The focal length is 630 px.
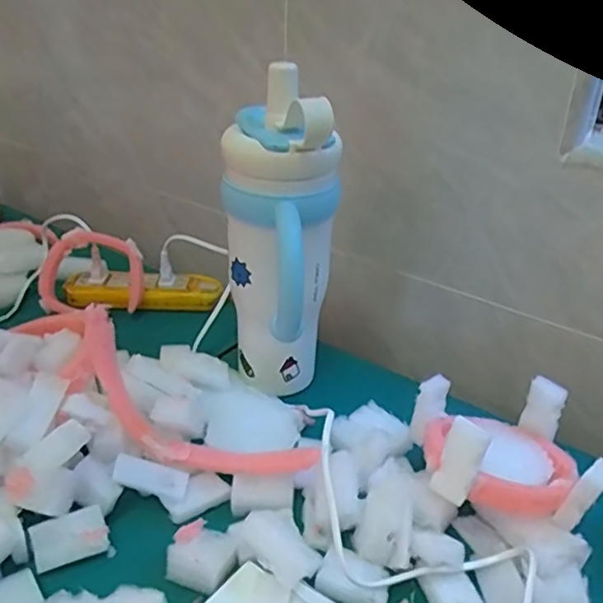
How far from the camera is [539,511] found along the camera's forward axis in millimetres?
445

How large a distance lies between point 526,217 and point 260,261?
292 mm

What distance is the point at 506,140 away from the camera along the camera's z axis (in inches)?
24.51

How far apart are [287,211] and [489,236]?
0.28 meters

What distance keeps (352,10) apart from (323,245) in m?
0.30

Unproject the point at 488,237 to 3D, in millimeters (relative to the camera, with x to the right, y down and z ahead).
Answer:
(202, -69, 678)

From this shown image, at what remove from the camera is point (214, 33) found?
2.655 ft

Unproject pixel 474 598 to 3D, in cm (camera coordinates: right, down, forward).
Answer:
(11.4, 19.6, 41.4)

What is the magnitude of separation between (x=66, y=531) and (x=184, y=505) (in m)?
0.09

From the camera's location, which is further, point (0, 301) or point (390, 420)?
point (0, 301)

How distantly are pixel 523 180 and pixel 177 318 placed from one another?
0.41 meters

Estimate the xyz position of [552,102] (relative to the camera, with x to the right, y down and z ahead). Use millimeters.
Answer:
(234, -185, 583)

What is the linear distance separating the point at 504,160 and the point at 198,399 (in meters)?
0.38

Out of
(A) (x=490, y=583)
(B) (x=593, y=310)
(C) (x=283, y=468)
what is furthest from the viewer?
(B) (x=593, y=310)

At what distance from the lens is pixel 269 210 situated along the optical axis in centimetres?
49.6

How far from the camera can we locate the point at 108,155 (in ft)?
3.37

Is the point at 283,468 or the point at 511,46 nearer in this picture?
the point at 283,468

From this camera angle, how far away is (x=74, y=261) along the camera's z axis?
72.8 centimetres

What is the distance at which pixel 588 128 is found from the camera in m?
0.60

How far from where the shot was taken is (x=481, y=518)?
482 millimetres

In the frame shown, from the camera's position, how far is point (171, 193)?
0.98 metres

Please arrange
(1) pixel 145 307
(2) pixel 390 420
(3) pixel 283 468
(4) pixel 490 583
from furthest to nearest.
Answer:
(1) pixel 145 307, (2) pixel 390 420, (3) pixel 283 468, (4) pixel 490 583

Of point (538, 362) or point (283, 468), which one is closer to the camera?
point (283, 468)
